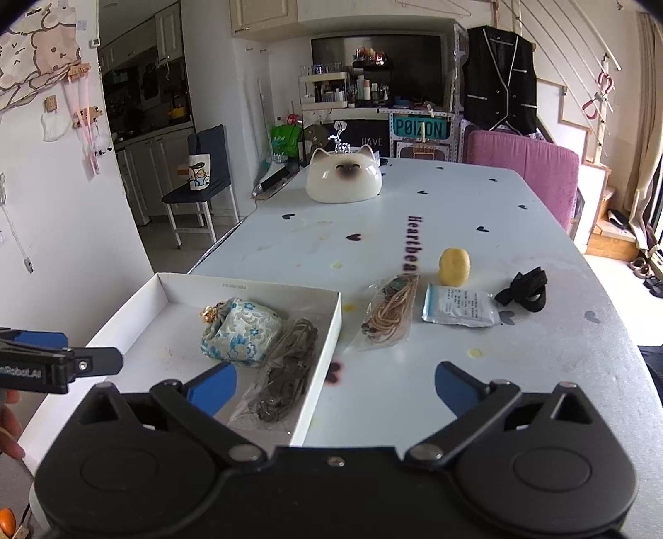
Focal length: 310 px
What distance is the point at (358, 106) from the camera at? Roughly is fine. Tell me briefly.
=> Looking through the camera, the point at (358, 106) is about 177 cm away.
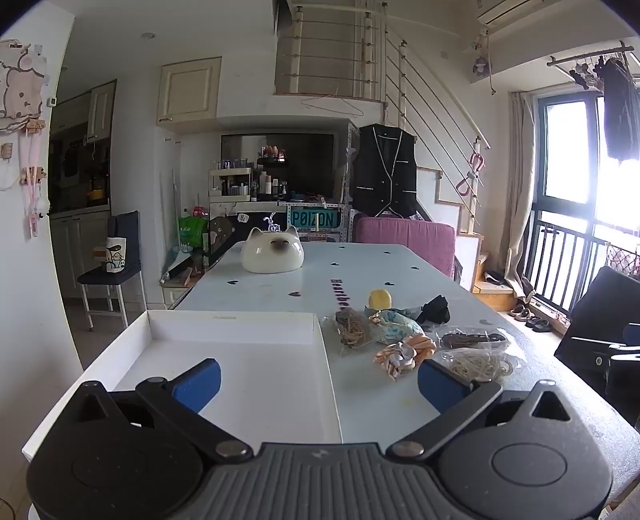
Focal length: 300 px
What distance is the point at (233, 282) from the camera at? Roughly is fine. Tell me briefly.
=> Looking through the camera, the point at (233, 282) is about 72 cm away.
